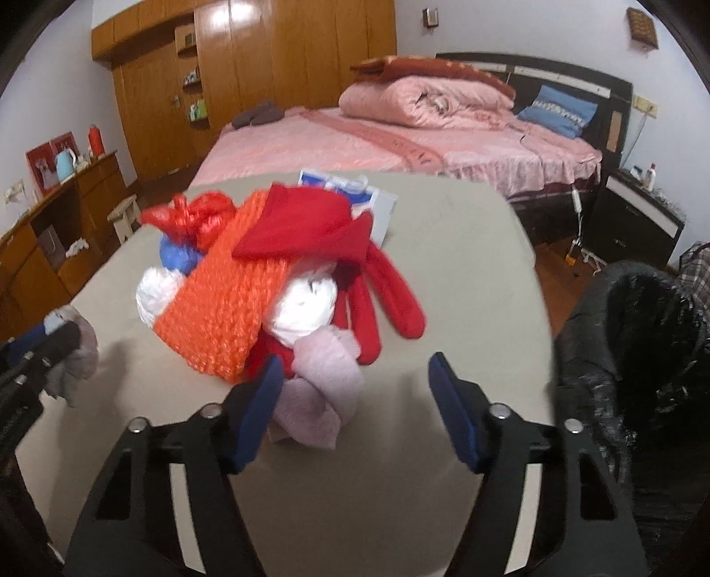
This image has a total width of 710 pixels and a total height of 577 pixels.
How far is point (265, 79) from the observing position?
2158 millimetres

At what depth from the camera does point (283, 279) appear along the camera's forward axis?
0.468 ft

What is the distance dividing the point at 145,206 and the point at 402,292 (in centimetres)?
292.9

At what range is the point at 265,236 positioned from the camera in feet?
0.486

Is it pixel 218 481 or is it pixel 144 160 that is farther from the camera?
pixel 144 160

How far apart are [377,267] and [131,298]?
0.854 feet

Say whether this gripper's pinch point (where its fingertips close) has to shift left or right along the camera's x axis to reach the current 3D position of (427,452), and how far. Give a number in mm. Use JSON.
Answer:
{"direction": "right", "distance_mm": 35}

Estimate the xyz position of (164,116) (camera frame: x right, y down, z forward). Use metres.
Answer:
(-2.405, -2.186, 2.225)

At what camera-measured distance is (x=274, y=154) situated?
2.428 feet

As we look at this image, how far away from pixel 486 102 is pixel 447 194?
3.427 feet

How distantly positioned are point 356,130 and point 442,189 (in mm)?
752

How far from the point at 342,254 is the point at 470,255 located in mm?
135

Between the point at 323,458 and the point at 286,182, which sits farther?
the point at 286,182

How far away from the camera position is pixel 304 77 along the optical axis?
2.298 metres

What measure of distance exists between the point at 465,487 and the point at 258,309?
13.8cm

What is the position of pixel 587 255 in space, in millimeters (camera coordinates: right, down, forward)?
(1151, -176, 984)

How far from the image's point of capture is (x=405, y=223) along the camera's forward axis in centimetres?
27.4

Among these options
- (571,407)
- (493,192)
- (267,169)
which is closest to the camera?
(571,407)

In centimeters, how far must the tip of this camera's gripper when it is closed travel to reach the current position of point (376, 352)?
3.1

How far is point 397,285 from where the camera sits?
0.182 meters

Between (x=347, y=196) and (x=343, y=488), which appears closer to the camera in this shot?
(x=343, y=488)

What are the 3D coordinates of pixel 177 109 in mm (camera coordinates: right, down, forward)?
(-2210, -2246, 2244)

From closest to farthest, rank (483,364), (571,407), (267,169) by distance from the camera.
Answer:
(571,407) < (483,364) < (267,169)

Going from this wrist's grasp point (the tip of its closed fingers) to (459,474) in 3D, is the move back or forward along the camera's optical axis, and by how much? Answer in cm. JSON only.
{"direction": "back", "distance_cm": 2.2}

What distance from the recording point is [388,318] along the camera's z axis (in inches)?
7.29

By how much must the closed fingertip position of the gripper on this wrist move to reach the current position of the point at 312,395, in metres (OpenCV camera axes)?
(-0.021, 0.011, -0.013)

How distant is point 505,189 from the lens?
0.812 metres
